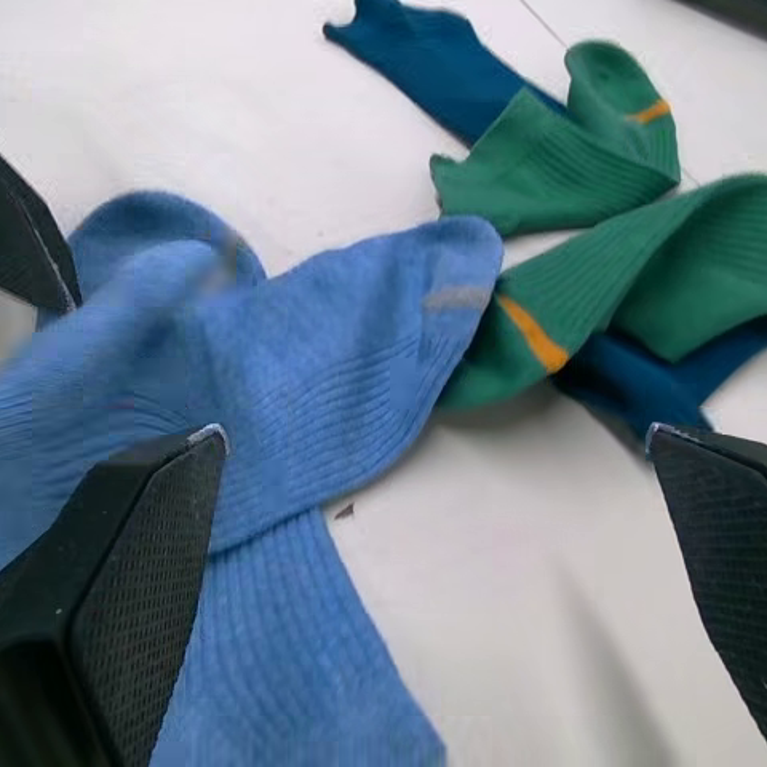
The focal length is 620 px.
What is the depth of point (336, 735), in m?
0.139
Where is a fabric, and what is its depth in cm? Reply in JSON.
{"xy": [430, 51], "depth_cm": 35.8}
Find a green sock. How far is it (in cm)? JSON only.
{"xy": [679, 270], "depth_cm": 22.9}
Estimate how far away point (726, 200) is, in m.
0.226
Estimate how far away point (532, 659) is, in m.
0.163
